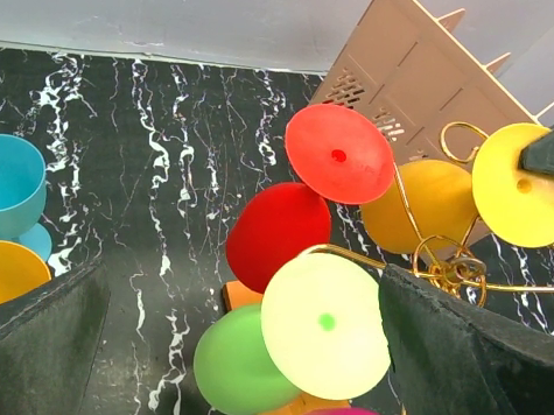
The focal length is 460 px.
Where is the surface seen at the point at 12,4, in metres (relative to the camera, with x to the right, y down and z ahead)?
(-0.374, -0.288, 0.620)

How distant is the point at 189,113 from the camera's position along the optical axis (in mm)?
703

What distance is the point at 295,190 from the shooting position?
339 millimetres

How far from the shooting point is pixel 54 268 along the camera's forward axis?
1.708 feet

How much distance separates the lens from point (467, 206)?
337 millimetres

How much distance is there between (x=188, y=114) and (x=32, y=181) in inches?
12.19

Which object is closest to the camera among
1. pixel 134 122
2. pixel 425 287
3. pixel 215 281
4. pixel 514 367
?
pixel 514 367

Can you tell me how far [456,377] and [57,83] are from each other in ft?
2.27

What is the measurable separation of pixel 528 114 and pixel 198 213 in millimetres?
414

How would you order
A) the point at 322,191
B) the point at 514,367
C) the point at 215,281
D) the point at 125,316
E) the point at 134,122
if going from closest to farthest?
the point at 514,367
the point at 322,191
the point at 125,316
the point at 215,281
the point at 134,122

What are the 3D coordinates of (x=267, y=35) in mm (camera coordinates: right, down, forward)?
(-17, -293, 782)

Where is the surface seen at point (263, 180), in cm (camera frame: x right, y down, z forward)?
(-2.2, -4.1, 69.2)

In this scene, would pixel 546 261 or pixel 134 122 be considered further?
pixel 546 261

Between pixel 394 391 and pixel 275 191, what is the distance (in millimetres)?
389

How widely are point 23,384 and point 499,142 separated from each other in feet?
0.90

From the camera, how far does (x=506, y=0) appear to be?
2.783 ft

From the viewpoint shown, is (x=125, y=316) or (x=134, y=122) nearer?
(x=125, y=316)

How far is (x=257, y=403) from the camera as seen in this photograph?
304mm

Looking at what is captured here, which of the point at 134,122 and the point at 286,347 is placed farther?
the point at 134,122

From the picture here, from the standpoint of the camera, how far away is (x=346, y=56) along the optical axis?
2.166 feet

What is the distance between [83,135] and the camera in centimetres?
61.9

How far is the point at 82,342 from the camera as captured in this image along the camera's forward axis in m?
0.12

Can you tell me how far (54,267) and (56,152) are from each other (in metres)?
0.17
